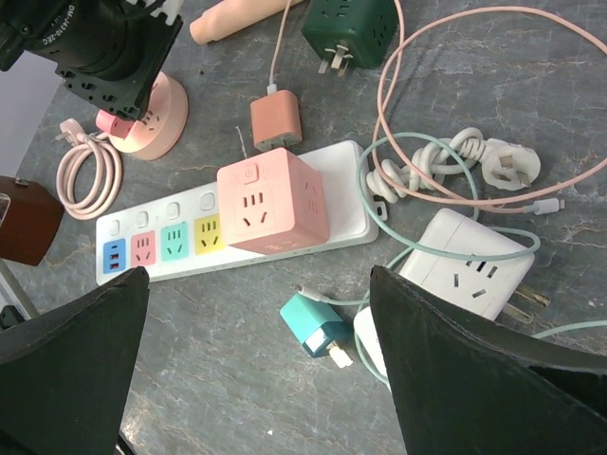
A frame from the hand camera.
**Using only one horizontal arrow key, which one, left or right, walks a crosshair from the pink plastic plug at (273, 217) onto the white power strip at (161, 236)?
a. left
b. right**
a. left

**To reach the white power strip from the image centre, should the gripper move away from or towards the image's right edge?
a. towards
b. away from**
b. away from

